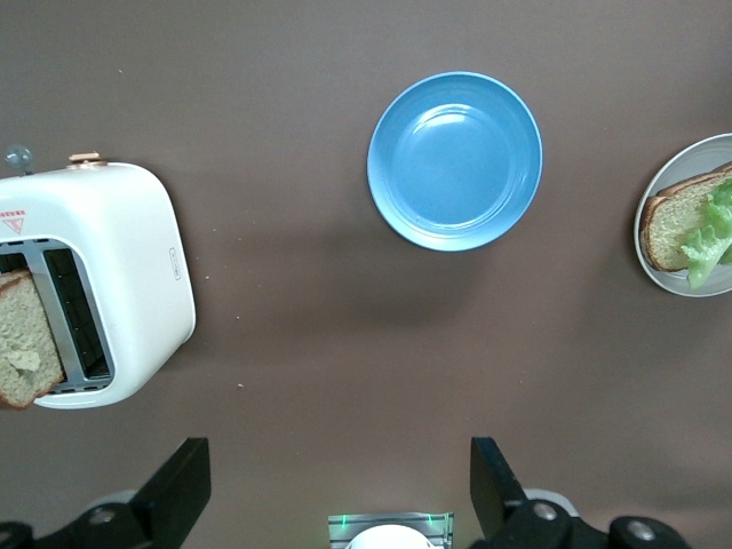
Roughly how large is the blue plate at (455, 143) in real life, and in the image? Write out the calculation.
Real span: about 19.6 cm
Edges: (454, 72), (454, 249)
Apparent span = 249 - 72 = 177 px
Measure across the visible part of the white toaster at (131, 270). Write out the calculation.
Real span: about 15.4 cm
Edges: (40, 295), (183, 256)
Apparent span = sqrt((183 - 40)^2 + (295 - 256)^2) = 148 px
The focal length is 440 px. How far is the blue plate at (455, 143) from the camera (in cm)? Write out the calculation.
Distance from the camera = focal length * real span / apparent span = 440 * 19.6 / 177 = 48.7 cm
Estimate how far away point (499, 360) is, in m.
0.61
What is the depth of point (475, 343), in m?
0.60
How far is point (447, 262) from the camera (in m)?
0.56
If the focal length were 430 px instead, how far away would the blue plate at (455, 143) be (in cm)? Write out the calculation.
Distance from the camera = focal length * real span / apparent span = 430 * 19.6 / 177 = 47.6 cm
